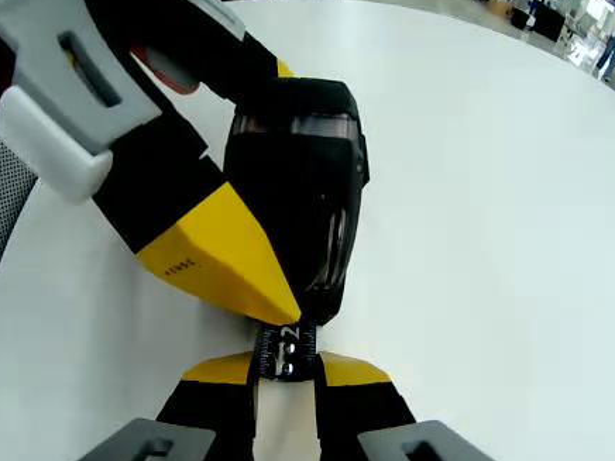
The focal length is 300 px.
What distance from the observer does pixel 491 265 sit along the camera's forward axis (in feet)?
0.504

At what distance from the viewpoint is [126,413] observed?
0.105 metres

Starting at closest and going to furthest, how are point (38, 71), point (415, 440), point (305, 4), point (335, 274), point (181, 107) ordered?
1. point (38, 71)
2. point (415, 440)
3. point (335, 274)
4. point (181, 107)
5. point (305, 4)

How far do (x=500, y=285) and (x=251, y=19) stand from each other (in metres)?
0.392

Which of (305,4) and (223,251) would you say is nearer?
(223,251)

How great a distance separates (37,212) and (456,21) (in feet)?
1.962

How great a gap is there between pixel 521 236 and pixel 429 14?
15.83 inches

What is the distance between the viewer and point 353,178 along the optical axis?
0.089m

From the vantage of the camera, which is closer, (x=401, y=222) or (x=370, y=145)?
(x=401, y=222)

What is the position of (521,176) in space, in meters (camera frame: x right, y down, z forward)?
(0.171, -0.039, 0.191)

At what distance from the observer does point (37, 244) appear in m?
0.145

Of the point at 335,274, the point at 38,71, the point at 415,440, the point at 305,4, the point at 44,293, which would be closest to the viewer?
the point at 38,71

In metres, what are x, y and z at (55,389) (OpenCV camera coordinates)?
(-0.134, 0.092, 0.103)

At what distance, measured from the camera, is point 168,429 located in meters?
0.055

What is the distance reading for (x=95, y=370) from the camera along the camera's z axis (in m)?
0.113

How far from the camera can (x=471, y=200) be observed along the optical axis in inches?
6.92

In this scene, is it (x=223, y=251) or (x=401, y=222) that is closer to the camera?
(x=223, y=251)

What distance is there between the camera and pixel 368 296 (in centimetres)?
14.4

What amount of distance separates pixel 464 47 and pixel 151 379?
1.518 feet

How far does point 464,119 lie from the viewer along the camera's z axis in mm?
219

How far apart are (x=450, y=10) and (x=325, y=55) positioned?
3652 mm

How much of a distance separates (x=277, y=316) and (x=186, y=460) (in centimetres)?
5.0

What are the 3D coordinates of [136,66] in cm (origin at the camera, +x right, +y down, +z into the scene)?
(-4.2, -4.1, 5.7)
